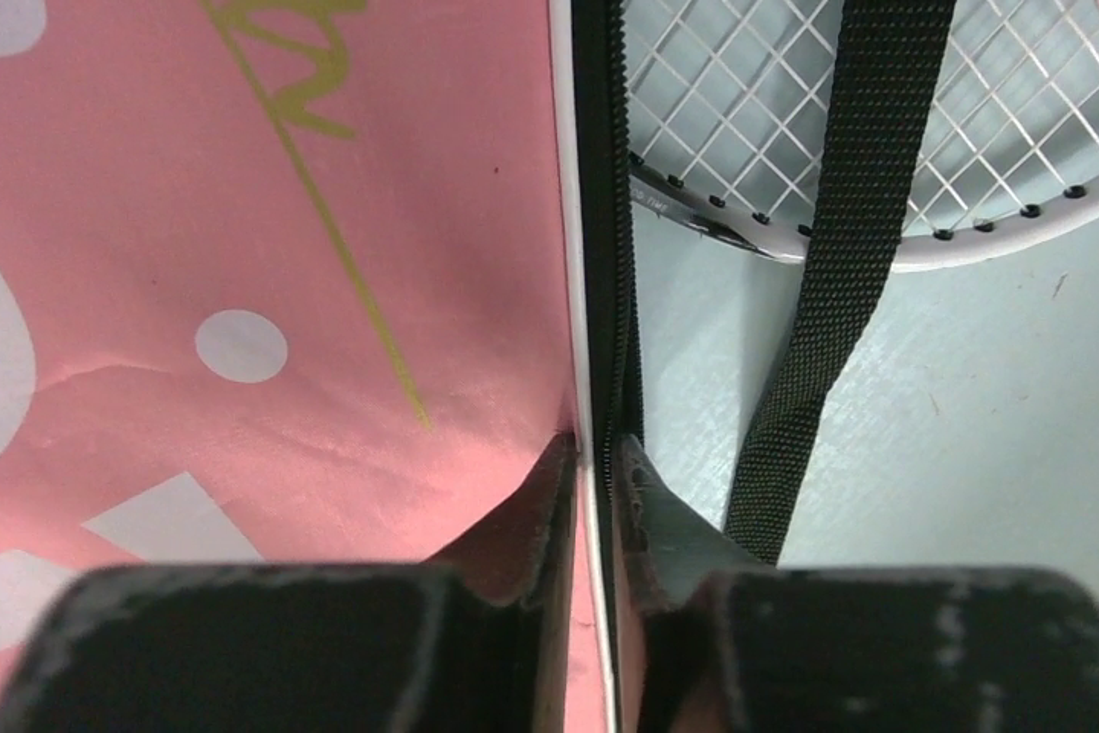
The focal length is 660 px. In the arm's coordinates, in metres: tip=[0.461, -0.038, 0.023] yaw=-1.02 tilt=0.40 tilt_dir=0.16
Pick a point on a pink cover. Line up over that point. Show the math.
Pink cover: at (264, 362)
Where the gripper would land: (589, 431)
Gap right in the picture ≈ -0.065 m
Gap up in the picture ≈ 0.027 m
Picture right, in the arm's axes = (cos(yaw), sin(yaw)) = (cos(-1.02), sin(-1.02)) = (0.523, -0.852)
Picture up, in the arm's axes = (-sin(yaw), cos(yaw)) = (0.852, 0.523)
Move = gap right · picture right + gap up · picture up = -0.065 · (0.523, -0.852) + 0.027 · (0.852, 0.523) = (-0.011, 0.070) m
Target = tip + move = (0.461, -0.038) + (-0.011, 0.070) = (0.450, 0.032) m
Distance to move = √((-0.011)² + 0.070²) = 0.071 m
Lined up to begin with (within 0.02 m)? 0.071 ≥ 0.02, so no
